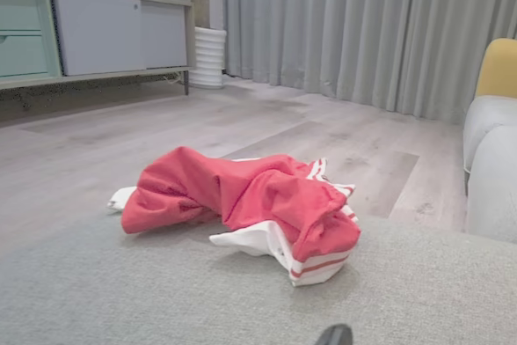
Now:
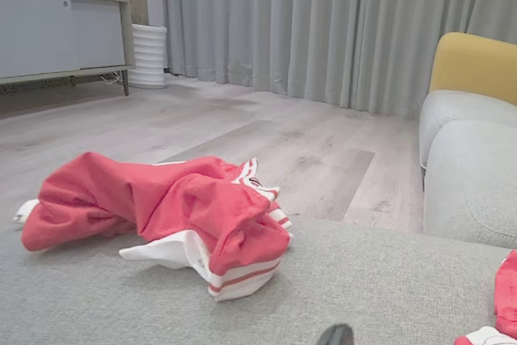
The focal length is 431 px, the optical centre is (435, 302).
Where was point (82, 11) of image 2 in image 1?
[150, 14]
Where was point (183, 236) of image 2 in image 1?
[266, 226]
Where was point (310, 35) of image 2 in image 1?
[361, 40]
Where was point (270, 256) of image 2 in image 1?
[343, 247]
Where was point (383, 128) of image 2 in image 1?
[428, 131]
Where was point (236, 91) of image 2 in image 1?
[288, 93]
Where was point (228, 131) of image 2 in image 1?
[280, 131]
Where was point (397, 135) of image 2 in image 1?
[441, 140]
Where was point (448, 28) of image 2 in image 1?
[497, 34]
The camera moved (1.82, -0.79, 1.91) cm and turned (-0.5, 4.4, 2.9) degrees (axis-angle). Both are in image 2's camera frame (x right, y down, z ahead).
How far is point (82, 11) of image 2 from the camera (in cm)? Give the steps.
Match in image 1: (150, 14)
Lens distortion: too large to triangulate
Depth by eye: about 192.8 cm
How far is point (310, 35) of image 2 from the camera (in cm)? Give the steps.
Match in image 1: (361, 40)
Lens distortion: small
Without the rotation = (361, 40) rotated by (0.5, -4.4, -2.9) degrees = (312, 35)
Parallax in x = 312 - 310 = 2 px, too small to triangulate
Depth by eye: about 325.0 cm
